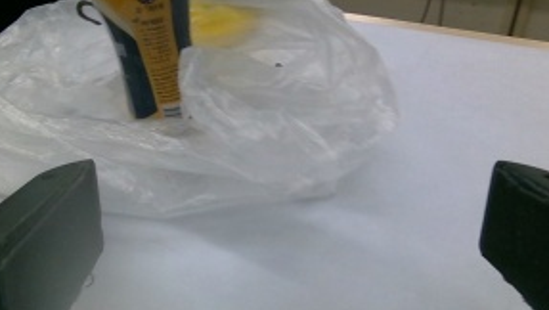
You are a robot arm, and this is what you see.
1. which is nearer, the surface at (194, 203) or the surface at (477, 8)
The surface at (194, 203)
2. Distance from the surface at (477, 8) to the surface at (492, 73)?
Approx. 129.8 cm
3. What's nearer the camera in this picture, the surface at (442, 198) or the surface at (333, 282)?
The surface at (333, 282)
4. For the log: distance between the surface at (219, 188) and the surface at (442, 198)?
Approx. 13.1 cm
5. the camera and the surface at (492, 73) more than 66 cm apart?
No
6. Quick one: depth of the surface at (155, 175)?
Approx. 23.3 cm
